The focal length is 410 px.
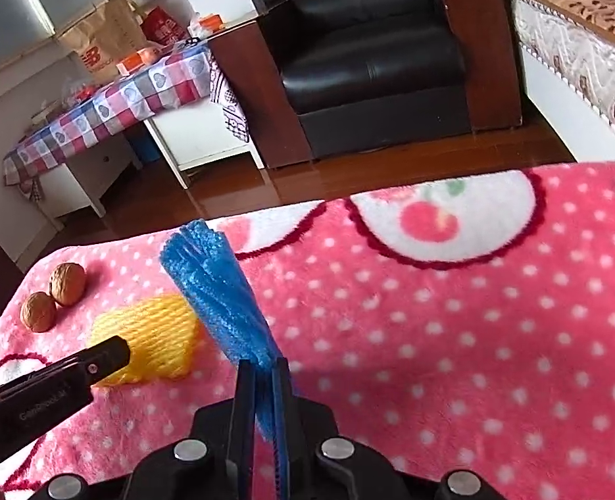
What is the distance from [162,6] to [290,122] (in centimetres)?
115.2

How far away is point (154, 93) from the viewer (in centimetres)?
131.0

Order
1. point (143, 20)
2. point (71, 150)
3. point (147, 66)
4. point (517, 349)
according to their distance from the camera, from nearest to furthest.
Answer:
point (517, 349)
point (147, 66)
point (71, 150)
point (143, 20)

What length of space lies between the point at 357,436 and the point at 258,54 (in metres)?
1.211

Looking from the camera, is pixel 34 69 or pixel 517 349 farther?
pixel 34 69

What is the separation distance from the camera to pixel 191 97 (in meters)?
1.306

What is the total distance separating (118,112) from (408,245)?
58.23 inches

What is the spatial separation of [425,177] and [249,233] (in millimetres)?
969

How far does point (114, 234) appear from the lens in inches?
62.30

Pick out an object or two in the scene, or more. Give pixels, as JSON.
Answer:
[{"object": "blue net", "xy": [225, 301]}]

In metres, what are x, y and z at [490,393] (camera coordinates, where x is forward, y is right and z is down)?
(0.150, 0.078, 0.058)

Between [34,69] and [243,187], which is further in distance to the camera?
[34,69]

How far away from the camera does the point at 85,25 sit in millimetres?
1392

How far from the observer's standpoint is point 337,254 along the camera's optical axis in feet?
0.793

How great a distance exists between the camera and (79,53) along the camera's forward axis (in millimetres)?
1474

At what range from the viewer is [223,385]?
0.650ft

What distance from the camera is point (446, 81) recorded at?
3.575 feet

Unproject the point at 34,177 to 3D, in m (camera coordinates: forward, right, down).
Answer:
(1.633, -1.318, -0.373)
